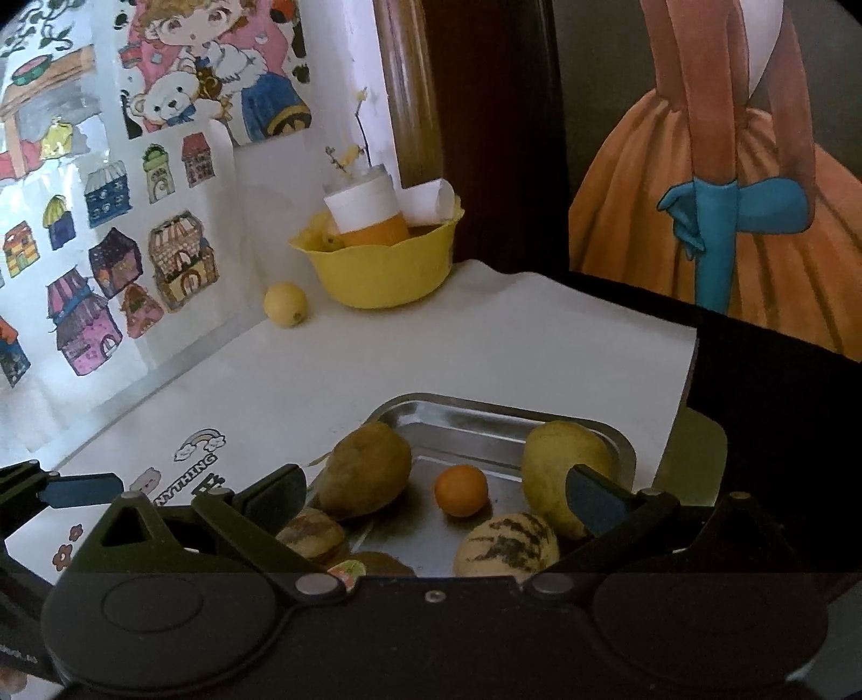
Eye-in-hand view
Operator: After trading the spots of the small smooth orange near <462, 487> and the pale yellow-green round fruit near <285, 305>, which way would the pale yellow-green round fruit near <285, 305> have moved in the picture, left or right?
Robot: right
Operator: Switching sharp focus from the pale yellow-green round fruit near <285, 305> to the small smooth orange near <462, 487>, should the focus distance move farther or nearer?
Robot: nearer
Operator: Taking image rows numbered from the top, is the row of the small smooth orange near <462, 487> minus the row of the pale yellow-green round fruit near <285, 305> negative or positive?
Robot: positive
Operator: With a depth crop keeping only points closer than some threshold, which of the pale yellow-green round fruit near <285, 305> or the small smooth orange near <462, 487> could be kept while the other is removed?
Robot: the small smooth orange
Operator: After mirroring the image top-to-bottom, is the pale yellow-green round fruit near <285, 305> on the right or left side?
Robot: left
